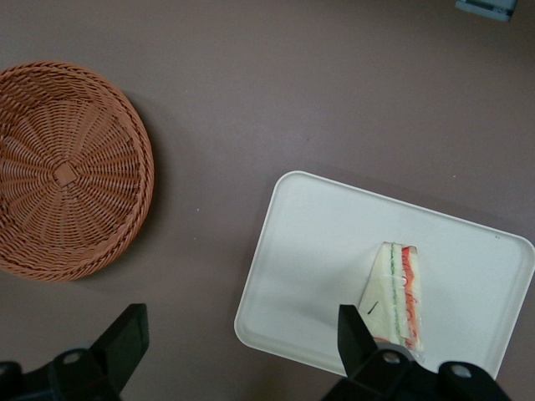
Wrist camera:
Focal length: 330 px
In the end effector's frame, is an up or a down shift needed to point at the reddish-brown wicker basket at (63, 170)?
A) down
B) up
B)
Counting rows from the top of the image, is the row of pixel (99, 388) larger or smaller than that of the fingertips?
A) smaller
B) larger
B)
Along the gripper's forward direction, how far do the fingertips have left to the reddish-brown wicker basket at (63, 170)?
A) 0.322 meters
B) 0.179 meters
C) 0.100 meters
A)
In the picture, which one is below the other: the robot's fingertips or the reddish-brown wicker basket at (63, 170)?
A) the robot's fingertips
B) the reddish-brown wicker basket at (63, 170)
A)
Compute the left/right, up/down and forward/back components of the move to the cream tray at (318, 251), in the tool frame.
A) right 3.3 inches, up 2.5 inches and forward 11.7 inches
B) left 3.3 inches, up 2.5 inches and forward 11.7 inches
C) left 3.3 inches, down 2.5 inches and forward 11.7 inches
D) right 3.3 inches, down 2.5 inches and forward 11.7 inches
D)
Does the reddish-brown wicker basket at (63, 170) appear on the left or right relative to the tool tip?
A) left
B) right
A)
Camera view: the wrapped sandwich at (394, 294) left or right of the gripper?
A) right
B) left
A)
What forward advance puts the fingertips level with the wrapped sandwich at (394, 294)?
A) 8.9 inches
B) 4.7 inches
A)
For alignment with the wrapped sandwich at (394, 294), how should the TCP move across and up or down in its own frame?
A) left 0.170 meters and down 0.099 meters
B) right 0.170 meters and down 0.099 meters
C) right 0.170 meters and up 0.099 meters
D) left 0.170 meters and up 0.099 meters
B)
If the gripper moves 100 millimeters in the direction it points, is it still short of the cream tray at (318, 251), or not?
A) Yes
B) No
A)
